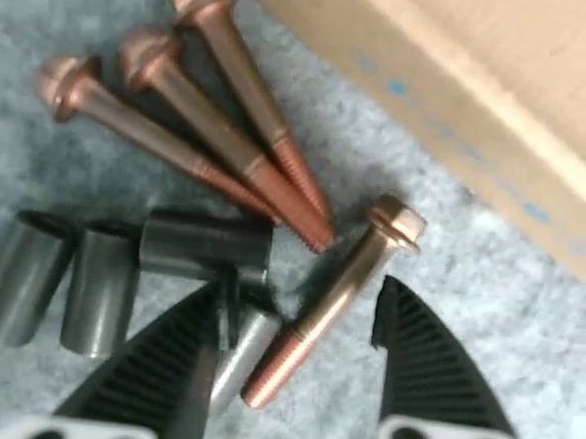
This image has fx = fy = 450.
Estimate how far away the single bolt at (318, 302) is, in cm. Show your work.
Actual span ~ 6.5 cm
Opposite edges: (253, 370), (412, 208)
Span in the image = sqrt((412 - 253)**2 + (370 - 208)**2) = 227 px
Distance = focal length * actual span / span in the image = 450 * 6.5 / 227 = 12.9 cm
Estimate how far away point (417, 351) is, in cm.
9.6
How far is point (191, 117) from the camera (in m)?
0.120
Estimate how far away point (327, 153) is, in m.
0.133
